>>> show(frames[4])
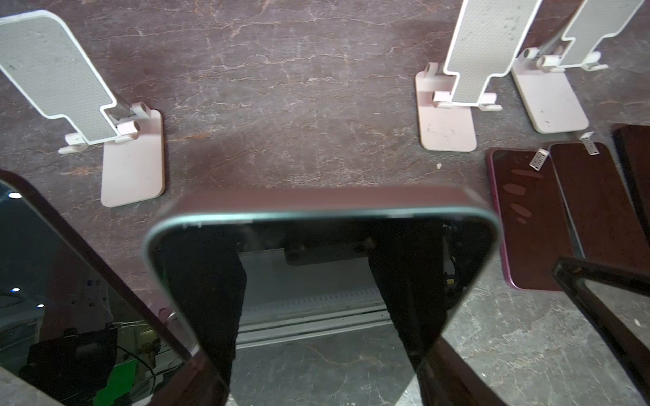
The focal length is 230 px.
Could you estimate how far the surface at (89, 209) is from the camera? Approx. 0.254 m
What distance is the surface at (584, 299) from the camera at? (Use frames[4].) Approx. 0.126 m
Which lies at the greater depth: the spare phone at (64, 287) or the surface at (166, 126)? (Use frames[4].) The surface at (166, 126)
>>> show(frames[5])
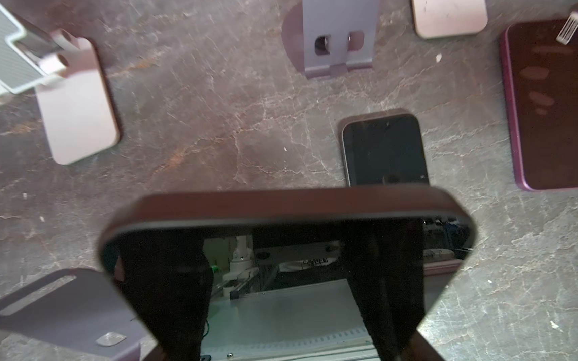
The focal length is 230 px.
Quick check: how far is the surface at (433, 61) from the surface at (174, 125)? Approx. 0.259 m
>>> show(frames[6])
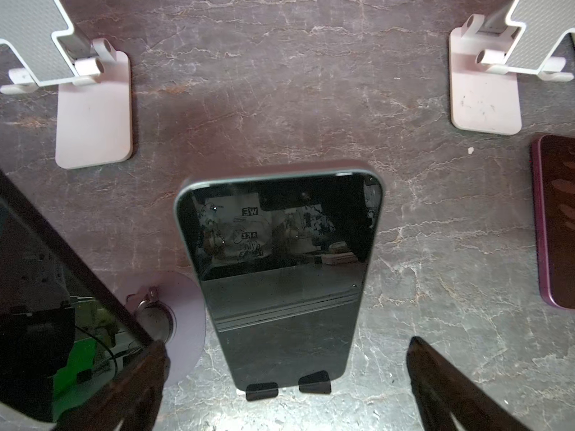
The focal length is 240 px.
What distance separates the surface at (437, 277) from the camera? Approx. 0.208 m
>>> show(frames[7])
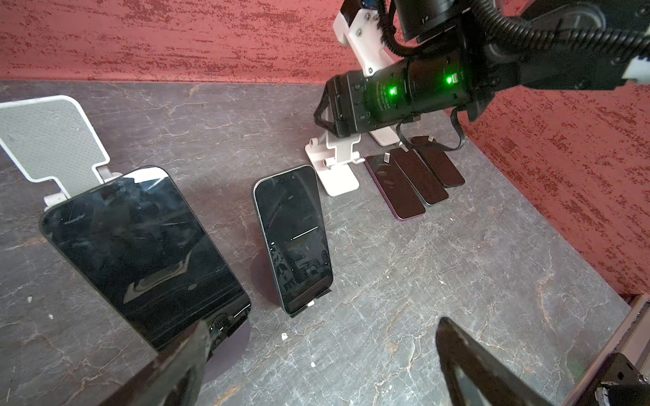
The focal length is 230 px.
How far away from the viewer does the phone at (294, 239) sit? Approx. 0.238 m
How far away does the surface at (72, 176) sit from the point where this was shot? Approx. 0.244 m
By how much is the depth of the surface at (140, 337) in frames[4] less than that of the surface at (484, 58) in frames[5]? 0.087 m
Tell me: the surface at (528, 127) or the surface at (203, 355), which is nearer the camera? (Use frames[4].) The surface at (203, 355)
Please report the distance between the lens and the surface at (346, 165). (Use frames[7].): Approx. 0.426 m
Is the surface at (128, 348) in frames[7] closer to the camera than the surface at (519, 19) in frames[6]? No
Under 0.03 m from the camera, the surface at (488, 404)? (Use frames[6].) No
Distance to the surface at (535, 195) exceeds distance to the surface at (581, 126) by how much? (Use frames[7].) Approx. 0.095 m
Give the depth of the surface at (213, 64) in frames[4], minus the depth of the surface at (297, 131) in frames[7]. -0.163 m
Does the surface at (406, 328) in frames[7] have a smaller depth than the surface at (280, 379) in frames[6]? No
